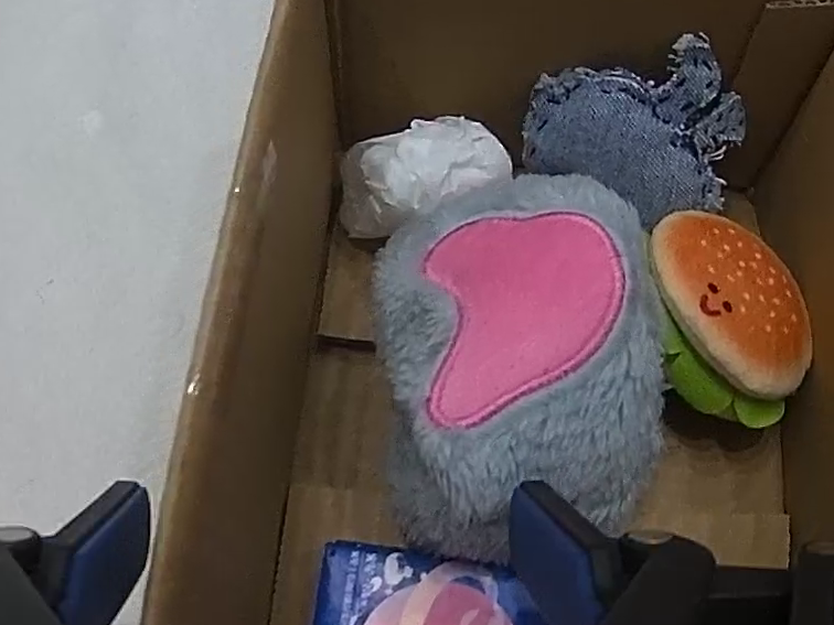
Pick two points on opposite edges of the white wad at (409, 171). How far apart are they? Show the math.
Actual size ≈ 4.7 cm
Endpoints: (340, 205), (491, 132)
Size in pixels = √((491 - 340)² + (205 - 132)²) = 168 px
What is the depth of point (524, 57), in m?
0.213
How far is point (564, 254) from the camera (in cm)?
16.2
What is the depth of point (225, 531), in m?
0.149
